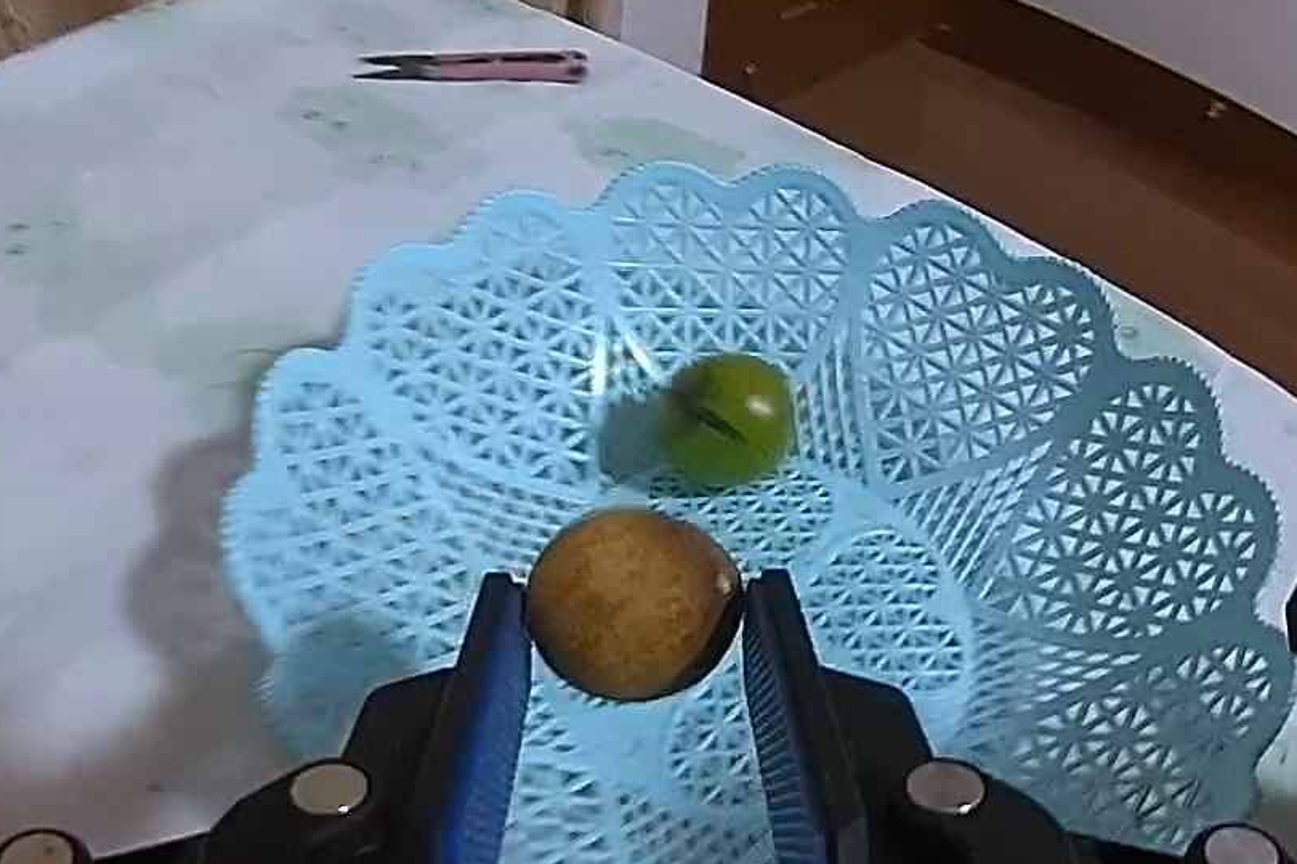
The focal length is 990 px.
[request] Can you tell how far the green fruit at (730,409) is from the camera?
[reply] Depth: 23.3 centimeters.
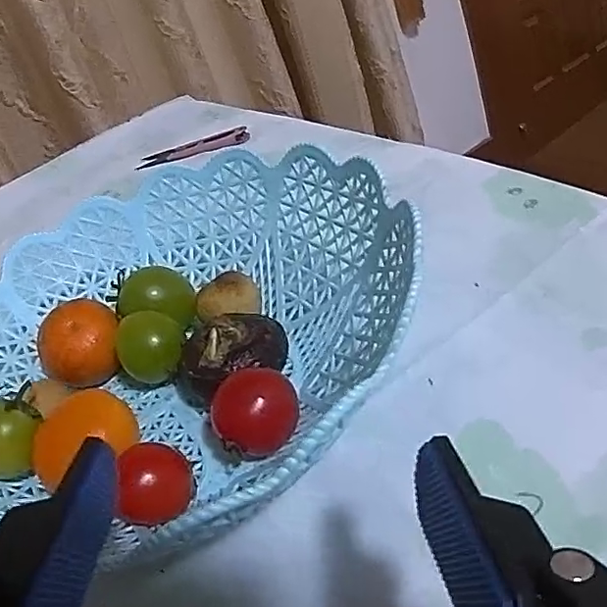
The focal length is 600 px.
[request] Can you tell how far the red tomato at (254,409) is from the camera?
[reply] Depth: 18.6 centimeters.
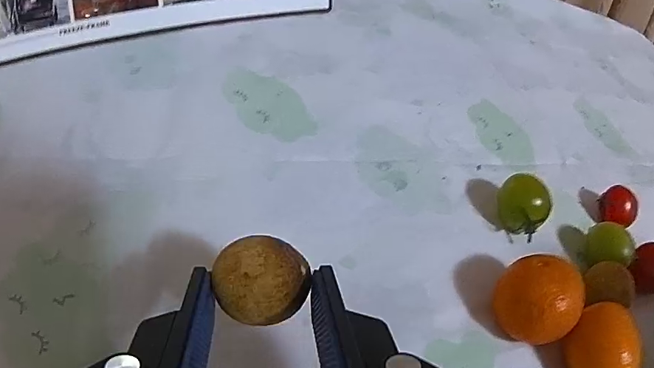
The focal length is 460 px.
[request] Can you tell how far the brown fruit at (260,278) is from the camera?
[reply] Depth: 10.9 centimeters.
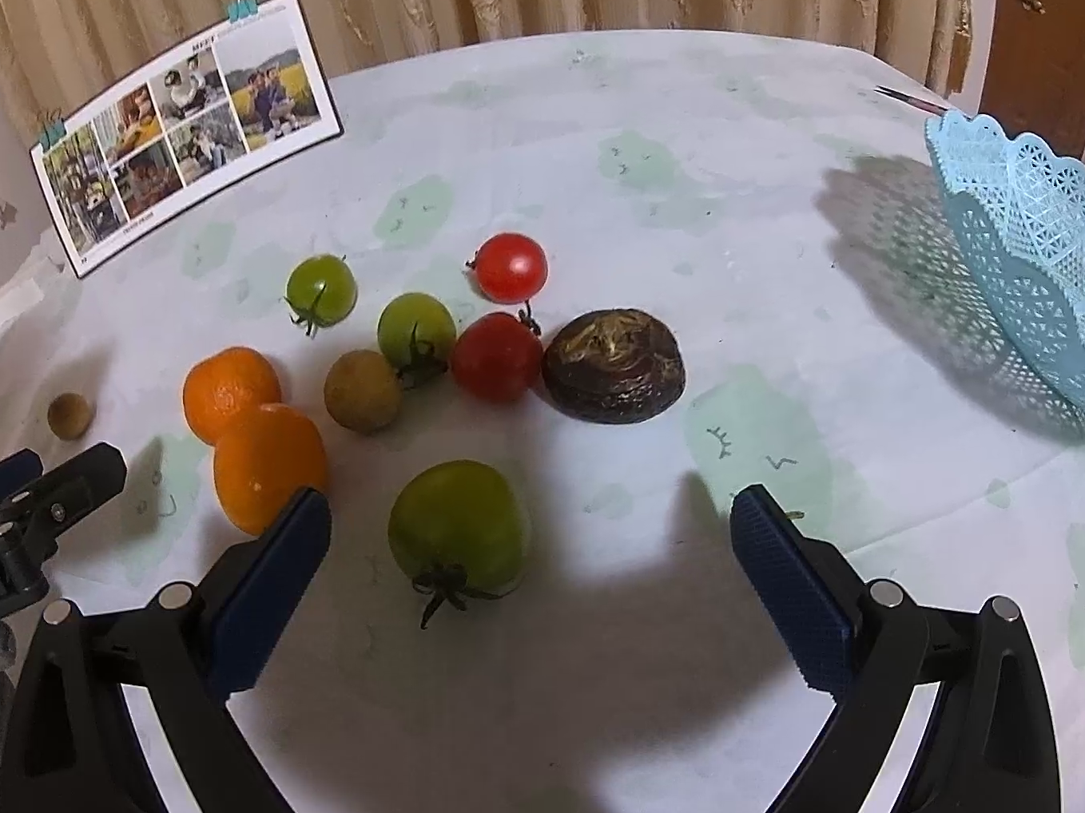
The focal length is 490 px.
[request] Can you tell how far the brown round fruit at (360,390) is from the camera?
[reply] Depth: 14.5 centimeters.
